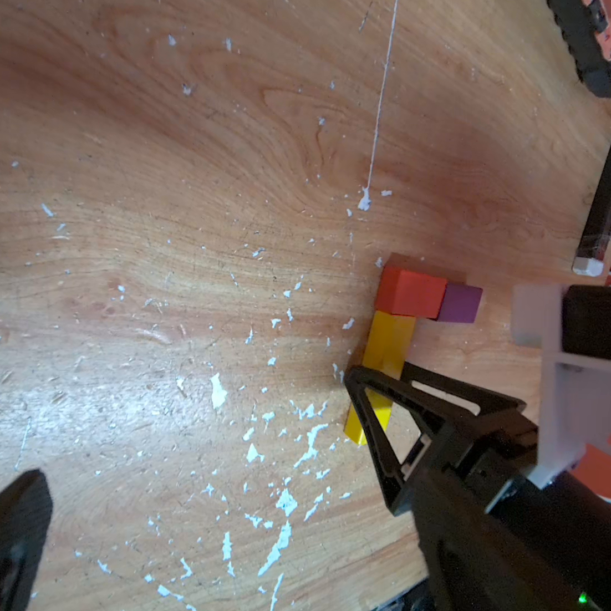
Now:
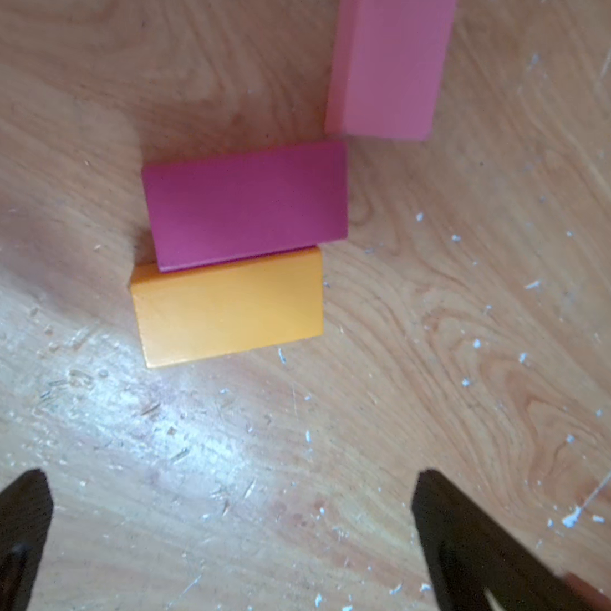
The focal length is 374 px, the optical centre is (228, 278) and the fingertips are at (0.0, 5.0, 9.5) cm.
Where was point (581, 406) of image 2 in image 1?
[314, 83]
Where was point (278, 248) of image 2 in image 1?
out of view
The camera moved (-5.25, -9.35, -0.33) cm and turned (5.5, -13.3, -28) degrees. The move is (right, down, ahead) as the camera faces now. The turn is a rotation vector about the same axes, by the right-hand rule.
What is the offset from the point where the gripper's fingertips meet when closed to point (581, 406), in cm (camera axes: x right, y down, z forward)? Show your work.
In image 1: (314, 83)
Lens distortion: small, but non-square pixels can throw off triangulation
Depth ≈ 18.3 cm
Right of the camera ≈ 17.3 cm
Down from the camera ≈ 5.9 cm
Offset = (right, down, depth) - fingertips = (17.3, 5.9, 18.3) - (0.0, 5.0, 9.5) = (17.3, 0.9, 8.8) cm
Between the fingers? no
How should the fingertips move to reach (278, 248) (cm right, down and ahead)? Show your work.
In image 1: out of view, so can't triangulate
Depth ≈ 11.5 cm
Right of the camera = (x - centre x) · depth / focal length = (278 - 228) · 11.5 / 374 = 1.5 cm
Down from the camera = (y - centre y) · depth / focal length = (248 - 278) · 11.5 / 374 = -0.9 cm
Offset = (right, down, depth) - fingertips = (1.5, -0.9, 11.5) - (0.0, 5.0, 9.5) = (1.5, -5.9, 2.0) cm
Between the fingers? no
